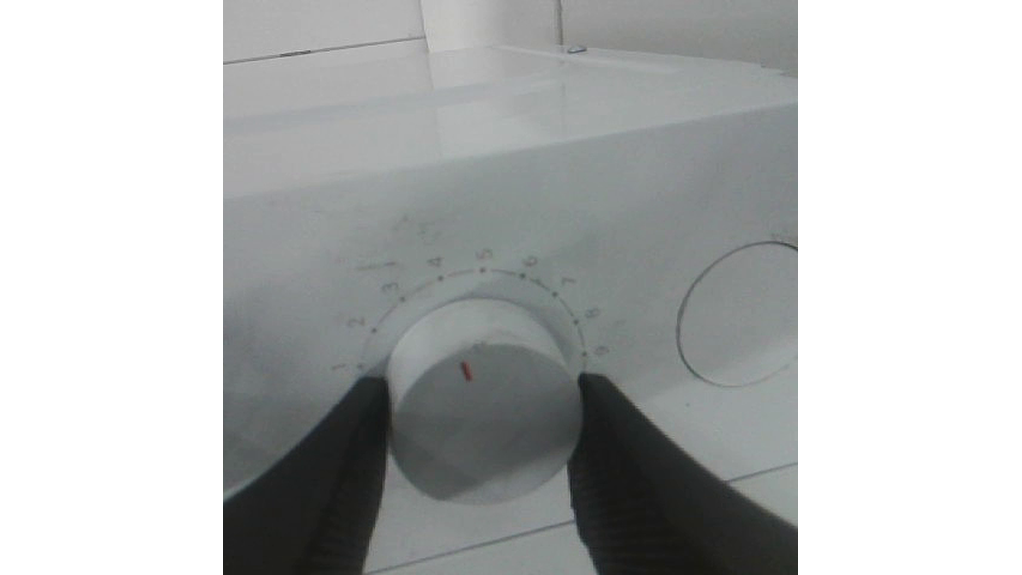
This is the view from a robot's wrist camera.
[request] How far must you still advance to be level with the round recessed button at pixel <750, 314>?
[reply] About 1.8 cm
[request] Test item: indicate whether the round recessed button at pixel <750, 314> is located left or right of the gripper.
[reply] Right
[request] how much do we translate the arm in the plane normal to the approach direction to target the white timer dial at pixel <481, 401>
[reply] Right 0.1 cm and up 1.1 cm
